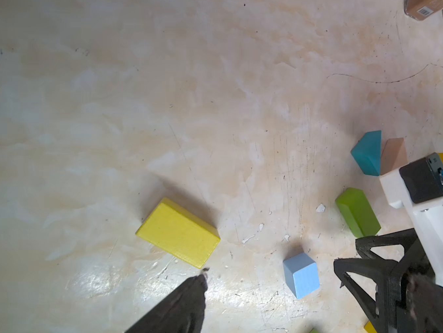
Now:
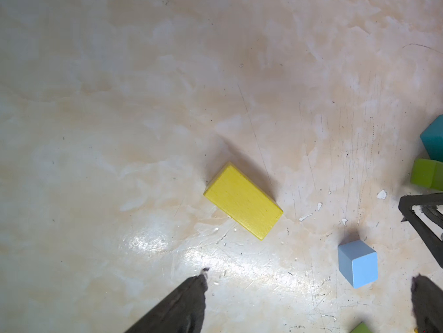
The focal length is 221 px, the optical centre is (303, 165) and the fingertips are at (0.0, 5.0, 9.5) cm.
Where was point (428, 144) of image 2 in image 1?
[358, 159]
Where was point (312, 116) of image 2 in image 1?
[246, 145]
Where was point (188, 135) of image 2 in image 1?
[118, 176]
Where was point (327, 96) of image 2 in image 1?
[260, 126]
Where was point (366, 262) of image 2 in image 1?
[307, 273]
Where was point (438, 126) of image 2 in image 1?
[364, 143]
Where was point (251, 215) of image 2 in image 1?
[187, 247]
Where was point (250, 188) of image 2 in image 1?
[183, 221]
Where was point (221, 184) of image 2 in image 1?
[153, 221]
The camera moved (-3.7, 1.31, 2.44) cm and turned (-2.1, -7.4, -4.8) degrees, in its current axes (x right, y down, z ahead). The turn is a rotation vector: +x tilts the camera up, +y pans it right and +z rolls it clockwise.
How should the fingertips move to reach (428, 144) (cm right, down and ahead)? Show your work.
In image 1: (358, 159)
Lens distortion: small
Corrected for the turn = (358, 159) rotated by (2.1, 7.4, 4.8) degrees = (390, 157)
Disparity in x = 390 - 428 = -38 px
Pixels from centre = 390 - 303 = 87 px
Depth = (focal length * move right - pixels from centre * move ahead) / disparity = (221 * (-3.7) - 87 * 2.44) / (-38) = (-817.7 - 212.28) / (-38) = -1029.98 / (-38) = 27.1 cm
Right of the camera ~ 15.3 cm
Down from the camera ~ -2.3 cm
From the fingertips = (right, down, depth) - fingertips = (15.3, -2.3, 27.1) - (0.0, 5.0, 9.5) = (15.3, -7.3, 17.6) cm
Is that point where the fingertips would close? no
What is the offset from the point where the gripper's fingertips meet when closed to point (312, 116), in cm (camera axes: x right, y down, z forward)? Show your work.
In image 1: (246, 145)
Lens distortion: small
Corrected for the turn = (246, 145) rotated by (2.1, 7.4, 4.8) degrees = (278, 134)
Disparity in x = 278 - 312 = -34 px
Pixels from centre = 278 - 303 = -25 px
Depth = (focal length * move right - pixels from centre * move ahead) / disparity = (221 * (-3.7) - (-25) * 2.44) / (-34) = (-817.7 - (-61)) / (-34) = -756.7 / (-34) = 22.3 cm
Right of the camera ~ 0.9 cm
Down from the camera ~ -4.6 cm
From the fingertips = (right, down, depth) - fingertips = (0.9, -4.6, 22.3) - (0.0, 5.0, 9.5) = (0.9, -9.6, 12.8) cm
Is that point where the fingertips would close? no
